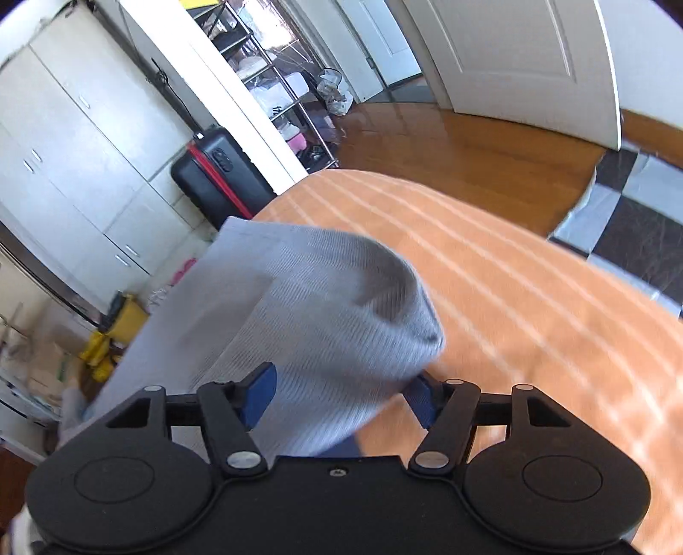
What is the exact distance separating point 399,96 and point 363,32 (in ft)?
1.979

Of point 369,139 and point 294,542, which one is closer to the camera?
point 294,542

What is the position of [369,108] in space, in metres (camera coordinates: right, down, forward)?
(0.213, -1.198, 1.759)

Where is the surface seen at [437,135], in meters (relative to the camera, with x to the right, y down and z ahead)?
(0.422, -0.672, 1.151)

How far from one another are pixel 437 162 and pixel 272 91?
695 mm

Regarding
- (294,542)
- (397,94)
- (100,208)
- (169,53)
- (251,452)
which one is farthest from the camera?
(397,94)

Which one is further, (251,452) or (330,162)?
(330,162)

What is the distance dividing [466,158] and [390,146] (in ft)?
1.371

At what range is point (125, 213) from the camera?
1.284 meters

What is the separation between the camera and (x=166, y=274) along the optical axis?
1514mm

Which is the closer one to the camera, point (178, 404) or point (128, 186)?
point (178, 404)

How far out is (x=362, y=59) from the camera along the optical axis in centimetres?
174.6

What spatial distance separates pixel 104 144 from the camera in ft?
3.547

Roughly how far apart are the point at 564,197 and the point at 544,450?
0.885 metres

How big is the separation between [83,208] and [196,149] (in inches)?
37.28

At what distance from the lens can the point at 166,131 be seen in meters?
1.249

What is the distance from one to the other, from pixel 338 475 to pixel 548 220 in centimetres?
83.2

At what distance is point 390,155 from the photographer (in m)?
1.222

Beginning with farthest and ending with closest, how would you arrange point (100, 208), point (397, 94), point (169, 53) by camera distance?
point (397, 94), point (100, 208), point (169, 53)

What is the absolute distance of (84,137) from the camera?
39.43 inches

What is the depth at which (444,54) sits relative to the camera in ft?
3.167

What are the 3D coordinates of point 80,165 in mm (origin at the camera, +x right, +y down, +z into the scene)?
(-1211, -629, 1048)

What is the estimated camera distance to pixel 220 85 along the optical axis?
2.626 ft
